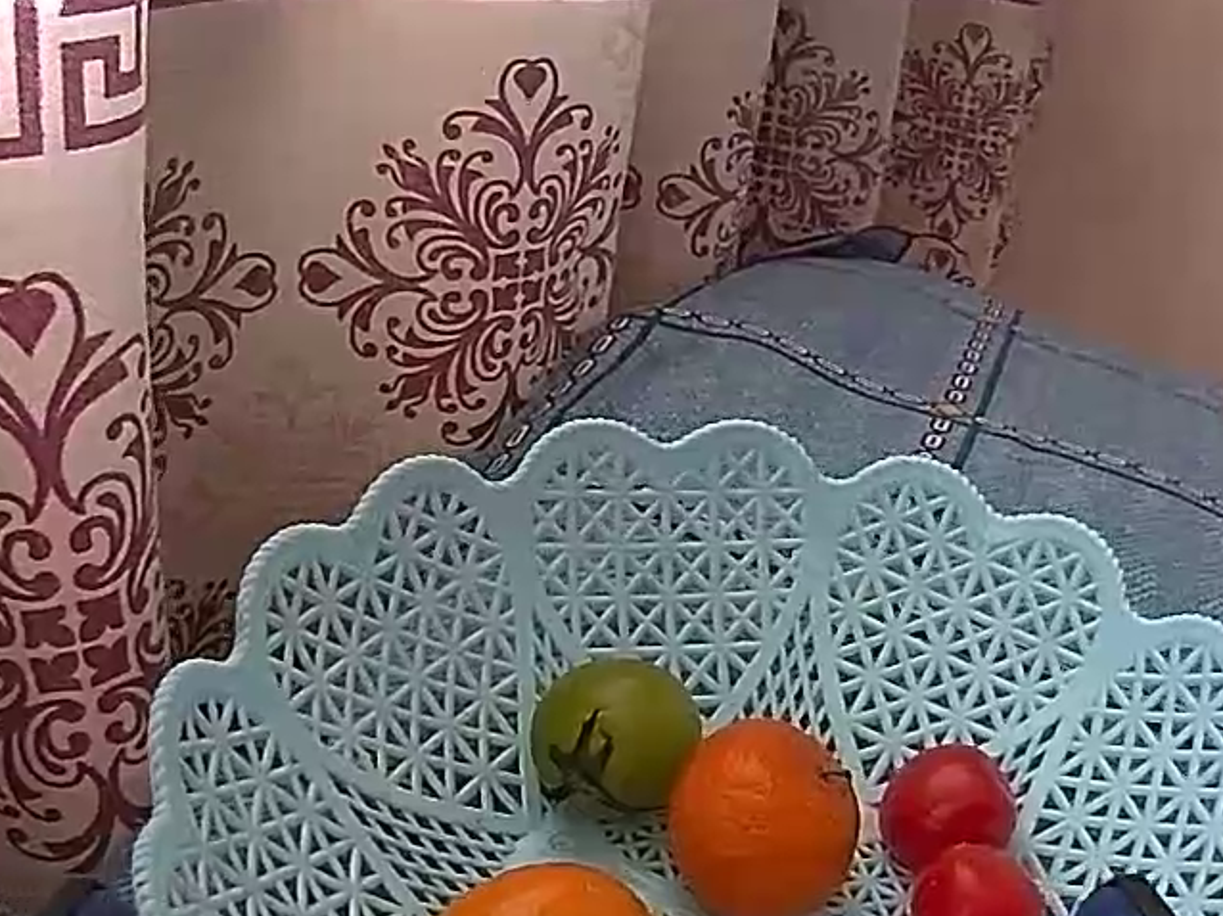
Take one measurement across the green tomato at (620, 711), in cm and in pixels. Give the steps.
Real span: about 3.1 cm
Opposite edges: (594, 805), (636, 658)
Apparent span = sqrt((636 - 594)^2 + (805 - 658)^2) = 153 px
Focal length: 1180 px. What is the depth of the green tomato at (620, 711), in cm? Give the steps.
Distance = focal length * real span / apparent span = 1180 * 3.1 / 153 = 23.9 cm
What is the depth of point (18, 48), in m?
0.154
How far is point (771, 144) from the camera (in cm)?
60.4
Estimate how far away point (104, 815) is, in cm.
23.7
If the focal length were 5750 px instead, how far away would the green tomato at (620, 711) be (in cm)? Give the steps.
Distance = focal length * real span / apparent span = 5750 * 3.1 / 153 = 116.5 cm
